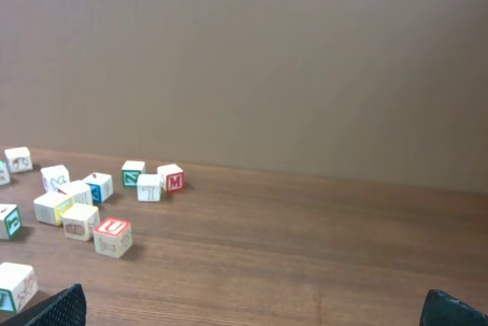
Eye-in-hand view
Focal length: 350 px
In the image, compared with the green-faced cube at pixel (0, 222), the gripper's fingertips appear lower.
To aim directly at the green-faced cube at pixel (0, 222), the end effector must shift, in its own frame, down.
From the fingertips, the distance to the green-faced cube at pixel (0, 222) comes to 16.0 in.
